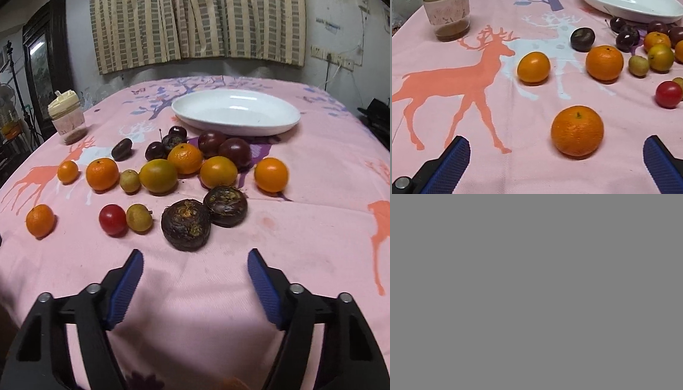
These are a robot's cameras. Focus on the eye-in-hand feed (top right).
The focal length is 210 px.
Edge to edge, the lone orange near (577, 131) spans 4 cm.
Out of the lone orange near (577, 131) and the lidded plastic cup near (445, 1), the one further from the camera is the lidded plastic cup.
